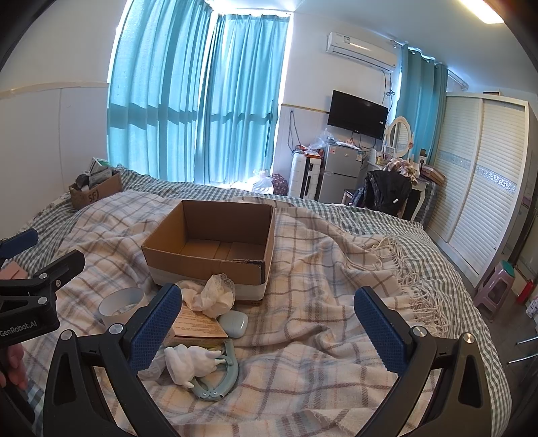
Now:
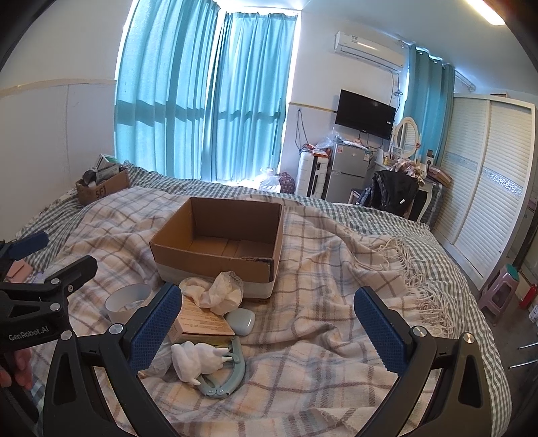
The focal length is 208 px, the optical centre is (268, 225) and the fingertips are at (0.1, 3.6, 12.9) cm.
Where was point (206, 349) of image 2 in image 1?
[198, 352]
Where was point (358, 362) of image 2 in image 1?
[351, 363]
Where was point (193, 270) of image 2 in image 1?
[185, 273]
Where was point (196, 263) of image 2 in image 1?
[188, 266]
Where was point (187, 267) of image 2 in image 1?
[179, 270]
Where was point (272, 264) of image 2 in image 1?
[264, 266]
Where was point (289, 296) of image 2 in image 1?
[281, 298]
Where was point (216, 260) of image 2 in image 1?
[208, 263]
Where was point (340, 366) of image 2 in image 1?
[332, 367]
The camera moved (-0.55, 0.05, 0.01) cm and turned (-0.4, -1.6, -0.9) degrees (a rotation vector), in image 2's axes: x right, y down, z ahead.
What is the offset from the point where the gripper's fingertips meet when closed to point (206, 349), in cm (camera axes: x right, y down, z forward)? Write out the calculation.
Match in image 1: (198, 352)
Lens distortion: too large to triangulate
Depth ≈ 21.4 cm
Right of the camera ≈ -7.7 cm
Down from the camera ≈ 15.2 cm
Offset = (right, down, depth) - fingertips = (-7.7, 15.2, 21.4) - (0.1, 3.6, 12.9) = (-7.8, 11.6, 8.5) cm
Would closing now pinch that exact spot? no
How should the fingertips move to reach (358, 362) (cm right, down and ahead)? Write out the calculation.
Match in image 1: (351, 363)
Lens distortion: too large to triangulate
Depth ≈ 17.5 cm
Right of the camera ≈ 9.8 cm
Down from the camera ≈ 15.1 cm
Offset = (right, down, depth) - fingertips = (9.8, 15.1, 17.5) - (0.1, 3.6, 12.9) = (9.7, 11.5, 4.6) cm
Would closing now pinch that exact spot? no
